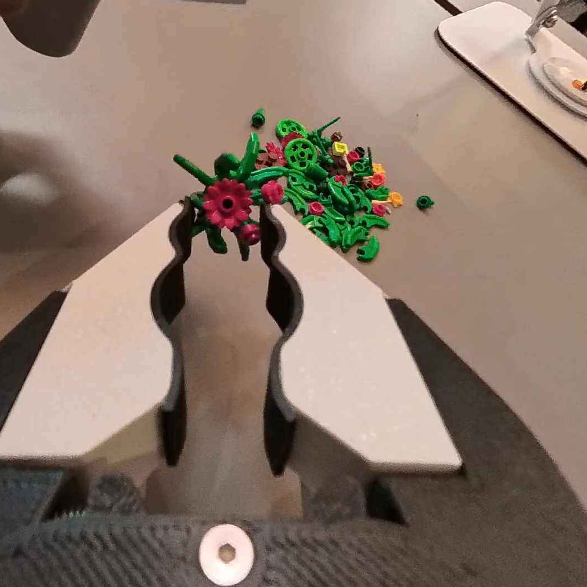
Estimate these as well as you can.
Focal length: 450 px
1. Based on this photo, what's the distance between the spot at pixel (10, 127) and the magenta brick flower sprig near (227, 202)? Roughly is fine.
It comes to 0.13 meters.
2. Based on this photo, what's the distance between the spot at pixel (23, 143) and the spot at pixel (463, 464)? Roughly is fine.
It comes to 0.20 meters.
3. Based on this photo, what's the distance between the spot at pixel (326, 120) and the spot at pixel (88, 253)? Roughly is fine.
It comes to 0.17 meters.
